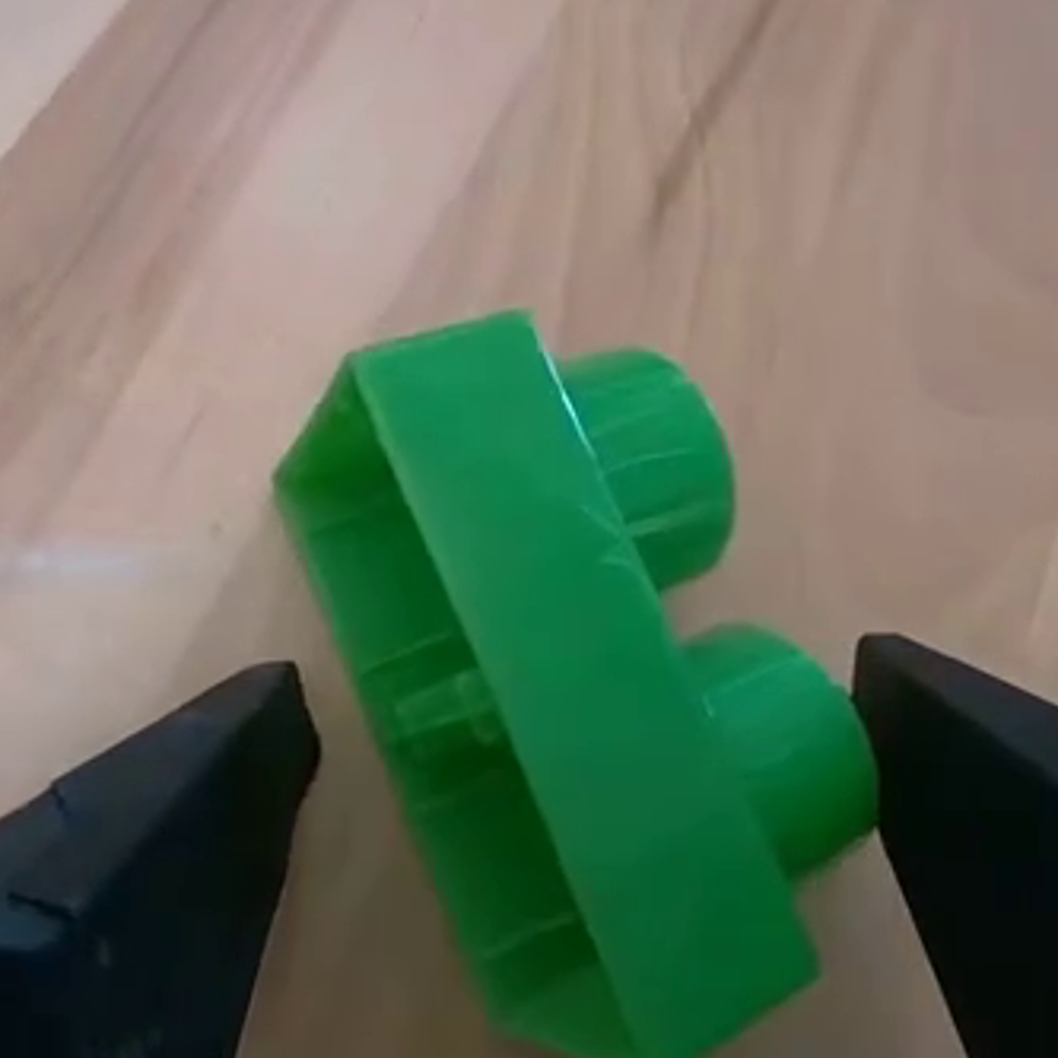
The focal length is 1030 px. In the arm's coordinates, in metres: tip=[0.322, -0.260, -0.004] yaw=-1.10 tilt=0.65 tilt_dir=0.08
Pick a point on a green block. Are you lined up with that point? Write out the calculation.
Green block: pixel (563, 710)
Spot straight below the gripper: (539, 709)
Offset right in the picture ≈ -0.011 m (measured in the arm's xy plane; from this camera angle, the point appears right of the landing spot)
Offset up in the picture ≈ -0.002 m
Picture right, in the arm's axes = (cos(yaw), sin(yaw)) = (cos(-1.10), sin(-1.10)) = (0.454, -0.891)
Picture up, in the arm's axes = (-sin(yaw), cos(yaw)) = (0.891, 0.454)
Move = offset right × picture right + offset up × picture up = -0.011 × (0.454, -0.891) + (-0.002) × (0.891, 0.454) = (-0.007, 0.009) m
Goal = tip + move = (0.322, -0.260) + (-0.007, 0.009) = (0.315, -0.251) m
Distance to move = √((-0.007)² + 0.009²) = 0.011 m
Lined up (within 0.02 m)? 0.011 < 0.02, so yes
